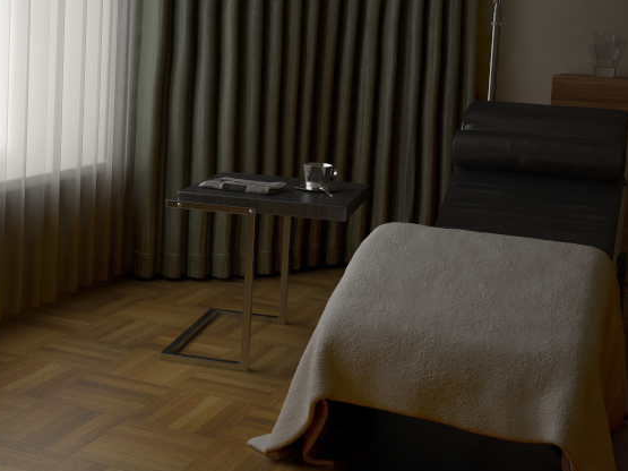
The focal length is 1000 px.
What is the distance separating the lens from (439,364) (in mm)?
2258

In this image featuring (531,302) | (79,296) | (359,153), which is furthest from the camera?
(359,153)

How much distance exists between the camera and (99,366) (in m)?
2.99

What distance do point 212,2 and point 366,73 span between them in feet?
2.59

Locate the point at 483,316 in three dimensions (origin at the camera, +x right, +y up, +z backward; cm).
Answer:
(38, -18, -232)

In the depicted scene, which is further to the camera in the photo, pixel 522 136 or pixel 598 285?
pixel 522 136

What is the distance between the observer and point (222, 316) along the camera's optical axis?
3.59 m

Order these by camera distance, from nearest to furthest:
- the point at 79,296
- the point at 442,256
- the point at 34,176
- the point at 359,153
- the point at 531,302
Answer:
the point at 531,302
the point at 442,256
the point at 34,176
the point at 79,296
the point at 359,153

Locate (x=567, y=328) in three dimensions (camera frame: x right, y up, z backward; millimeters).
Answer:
(550, -199, -2266)

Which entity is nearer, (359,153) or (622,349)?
(622,349)

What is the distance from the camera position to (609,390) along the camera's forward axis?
2548 millimetres

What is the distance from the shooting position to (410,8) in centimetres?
428

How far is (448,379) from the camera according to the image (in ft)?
7.37

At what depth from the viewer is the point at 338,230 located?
173 inches

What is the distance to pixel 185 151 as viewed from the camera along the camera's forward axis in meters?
3.94

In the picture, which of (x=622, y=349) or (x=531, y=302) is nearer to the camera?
(x=531, y=302)

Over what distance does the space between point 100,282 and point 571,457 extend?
2.27 meters

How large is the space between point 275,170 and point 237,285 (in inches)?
19.4

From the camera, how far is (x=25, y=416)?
2.59 metres

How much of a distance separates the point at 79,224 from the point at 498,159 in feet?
5.00

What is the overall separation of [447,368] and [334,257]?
218 centimetres

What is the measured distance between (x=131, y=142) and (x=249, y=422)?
161cm

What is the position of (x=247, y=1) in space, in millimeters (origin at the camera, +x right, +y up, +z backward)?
(-265, 933, -3921)
